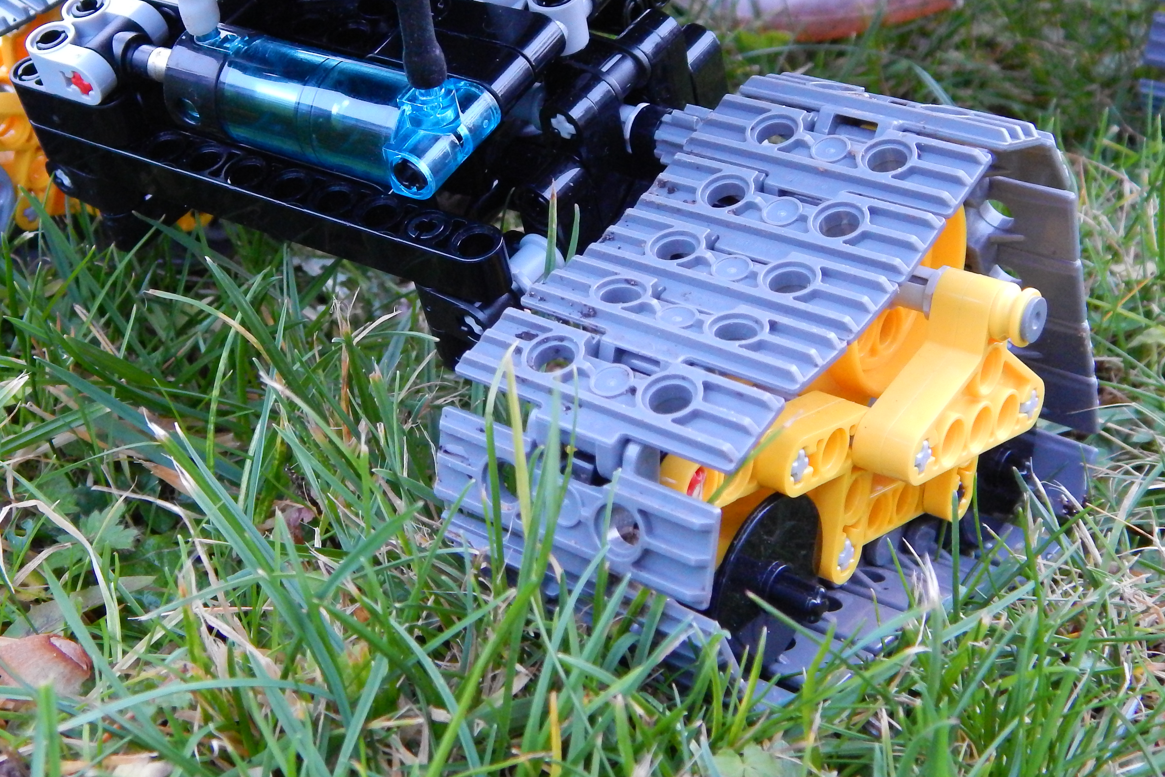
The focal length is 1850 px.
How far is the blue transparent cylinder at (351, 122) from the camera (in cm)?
24.2
